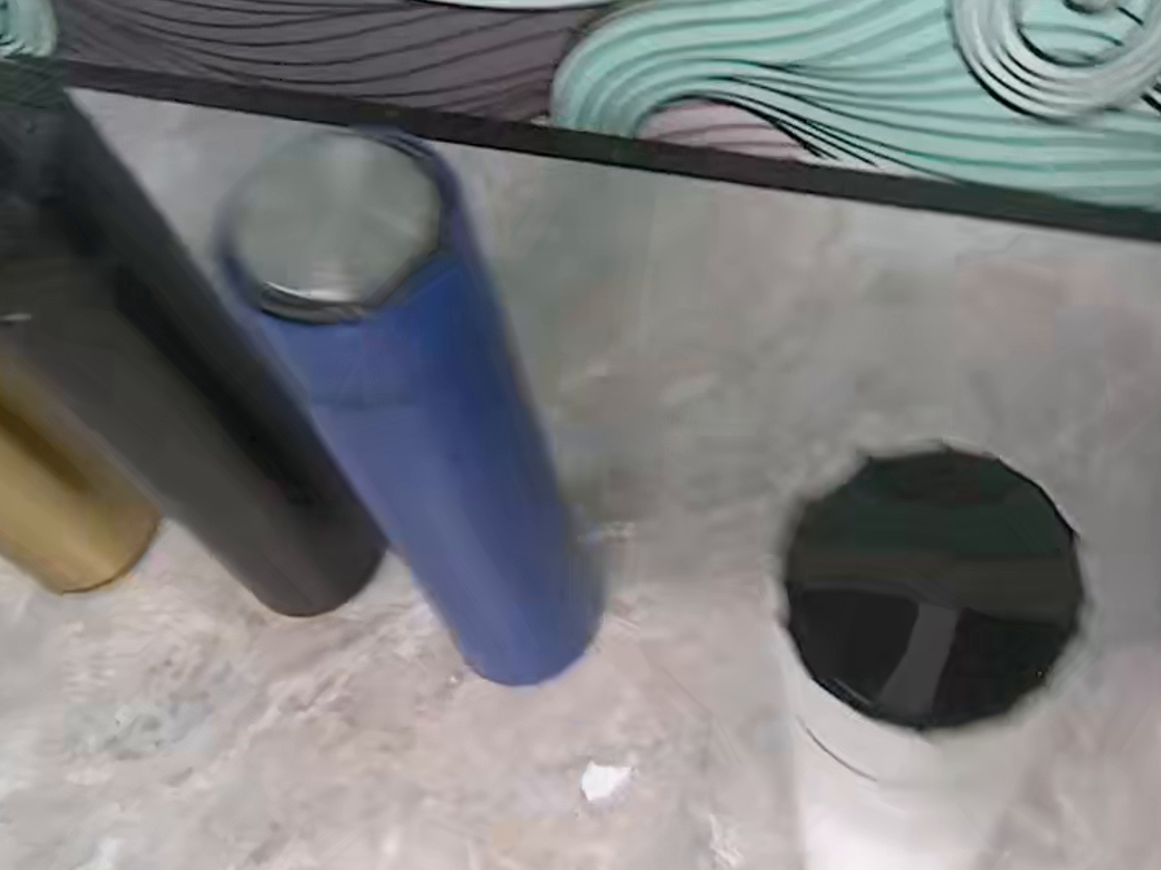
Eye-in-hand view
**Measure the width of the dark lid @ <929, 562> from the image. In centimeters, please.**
That'd be about 5.7 cm.

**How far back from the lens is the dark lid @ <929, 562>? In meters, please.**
It's roughly 0.208 m from the lens.

